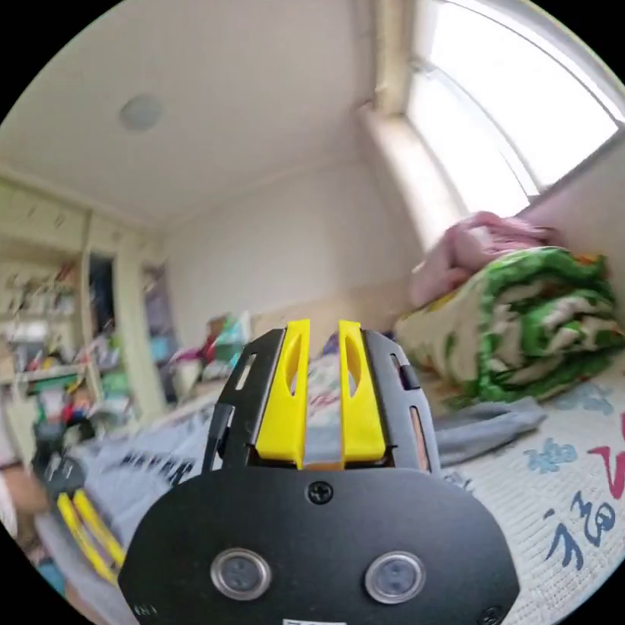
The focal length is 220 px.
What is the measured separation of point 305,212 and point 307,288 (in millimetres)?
1410

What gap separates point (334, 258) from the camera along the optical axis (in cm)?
360.7

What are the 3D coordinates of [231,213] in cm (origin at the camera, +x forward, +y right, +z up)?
(401.8, -164.8, 203.6)

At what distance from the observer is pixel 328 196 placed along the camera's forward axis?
3.659 meters

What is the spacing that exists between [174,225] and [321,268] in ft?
12.008

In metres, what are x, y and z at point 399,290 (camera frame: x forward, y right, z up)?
(3.388, 1.432, 0.372)

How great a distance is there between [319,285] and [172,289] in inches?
126.42

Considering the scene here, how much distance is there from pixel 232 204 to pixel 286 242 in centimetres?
158.4

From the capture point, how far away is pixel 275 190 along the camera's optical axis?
3870mm

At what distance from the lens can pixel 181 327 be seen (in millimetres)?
4076

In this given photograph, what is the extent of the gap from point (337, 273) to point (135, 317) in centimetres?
387.9

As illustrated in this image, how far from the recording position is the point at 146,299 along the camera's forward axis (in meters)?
3.727

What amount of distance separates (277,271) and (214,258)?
1403 millimetres

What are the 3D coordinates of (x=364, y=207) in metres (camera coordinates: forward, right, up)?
(3.528, 0.903, 1.853)

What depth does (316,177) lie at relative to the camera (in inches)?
146.75

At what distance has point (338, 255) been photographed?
3.597 metres

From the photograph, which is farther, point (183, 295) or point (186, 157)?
point (183, 295)

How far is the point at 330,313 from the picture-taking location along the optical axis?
11.677 ft

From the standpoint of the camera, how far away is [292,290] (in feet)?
12.195

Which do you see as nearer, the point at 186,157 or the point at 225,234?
the point at 186,157
